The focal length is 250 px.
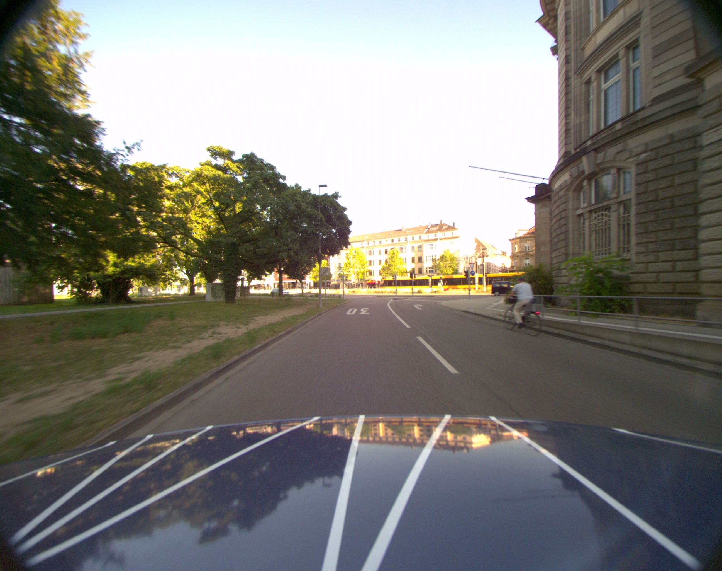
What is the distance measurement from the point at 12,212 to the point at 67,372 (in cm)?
586

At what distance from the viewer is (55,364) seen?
520 centimetres

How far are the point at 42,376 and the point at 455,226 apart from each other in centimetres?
8455

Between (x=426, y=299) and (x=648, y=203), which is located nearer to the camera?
(x=648, y=203)

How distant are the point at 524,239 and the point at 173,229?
7177cm

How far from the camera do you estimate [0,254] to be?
5955 mm

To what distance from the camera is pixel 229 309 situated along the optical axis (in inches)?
614

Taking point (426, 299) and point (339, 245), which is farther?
point (426, 299)

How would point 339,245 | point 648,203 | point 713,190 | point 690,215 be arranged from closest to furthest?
1. point 713,190
2. point 690,215
3. point 648,203
4. point 339,245

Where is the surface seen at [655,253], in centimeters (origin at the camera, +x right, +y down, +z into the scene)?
(980, -116, 846)

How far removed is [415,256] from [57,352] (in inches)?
3003

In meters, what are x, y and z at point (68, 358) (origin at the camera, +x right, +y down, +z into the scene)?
(-6.43, 1.53, 5.54)

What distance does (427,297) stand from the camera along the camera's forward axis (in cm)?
3161

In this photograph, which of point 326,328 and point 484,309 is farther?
point 484,309

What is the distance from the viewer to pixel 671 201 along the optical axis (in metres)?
8.19

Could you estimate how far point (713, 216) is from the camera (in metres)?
6.23

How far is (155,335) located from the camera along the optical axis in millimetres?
8134

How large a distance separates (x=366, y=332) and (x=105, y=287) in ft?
76.5

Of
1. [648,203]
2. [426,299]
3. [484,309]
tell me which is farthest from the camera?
[426,299]

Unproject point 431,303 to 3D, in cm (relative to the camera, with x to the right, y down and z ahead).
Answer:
(614, 136, 2241)

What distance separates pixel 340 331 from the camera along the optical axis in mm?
9224

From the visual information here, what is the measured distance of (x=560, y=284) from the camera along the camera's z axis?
40.5ft

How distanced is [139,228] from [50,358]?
510cm
